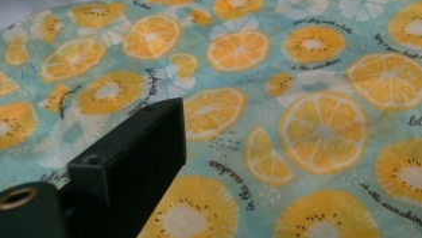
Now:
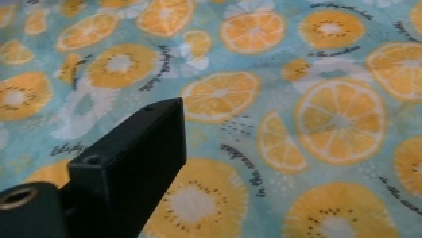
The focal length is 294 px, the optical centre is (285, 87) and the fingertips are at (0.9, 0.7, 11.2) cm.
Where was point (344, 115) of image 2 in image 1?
[327, 126]
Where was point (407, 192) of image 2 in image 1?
[388, 196]
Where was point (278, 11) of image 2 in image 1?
[262, 30]
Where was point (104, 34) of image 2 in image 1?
[91, 63]
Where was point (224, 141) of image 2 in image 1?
[212, 158]
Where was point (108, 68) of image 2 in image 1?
[97, 96]
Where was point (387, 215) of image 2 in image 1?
[369, 217]
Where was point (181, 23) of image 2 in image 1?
[167, 46]
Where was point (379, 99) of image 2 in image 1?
[360, 109]
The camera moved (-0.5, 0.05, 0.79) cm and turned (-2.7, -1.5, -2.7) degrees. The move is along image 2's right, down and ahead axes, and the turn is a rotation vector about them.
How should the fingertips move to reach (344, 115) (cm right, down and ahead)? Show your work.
In image 1: (327, 126)
Lens distortion: small
Without the rotation = (327, 126) rotated by (2.7, 1.5, 2.7) degrees = (333, 114)
Disparity in x = 333 - 344 = -11 px
Pixels from centre = 333 - 285 = 48 px
Depth = (focal length * move right - pixels from centre * move ahead) / disparity = (294 * (-0.5) - 48 * 0.79) / (-11) = (-147 - 37.92) / (-11) = -184.92 / (-11) = 16.8 cm
Right of the camera = (x - centre x) * depth / focal length = (344 - 285) * 16.8 / 294 = 3.4 cm
Down from the camera = (y - centre y) * depth / focal length = (115 - 87) * 16.8 / 294 = 1.6 cm
From the fingertips = (right, down, depth) - fingertips = (3.4, 1.6, 16.8) - (0.9, 0.7, 11.2) = (2.5, 0.9, 5.6) cm
Would the fingertips close on that exact spot? no
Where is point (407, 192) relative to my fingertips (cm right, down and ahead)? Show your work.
In image 1: (388, 196)
Lens distortion: small
Without the rotation = (388, 196) rotated by (2.7, 1.5, 2.7) degrees = (390, 186)
Disparity in x = 390 - 407 = -17 px
Pixels from centre = 390 - 285 = 105 px
Depth = (focal length * move right - pixels from centre * move ahead) / disparity = (294 * (-0.5) - 105 * 0.79) / (-17) = (-147 - 82.95) / (-17) = -229.95 / (-17) = 13.5 cm
Right of the camera = (x - centre x) * depth / focal length = (407 - 285) * 13.5 / 294 = 5.6 cm
Down from the camera = (y - centre y) * depth / focal length = (192 - 87) * 13.5 / 294 = 4.8 cm
From the fingertips = (right, down, depth) - fingertips = (5.6, 4.8, 13.5) - (0.9, 0.7, 11.2) = (4.7, 4.1, 2.3) cm
Would the fingertips close on that exact spot? no
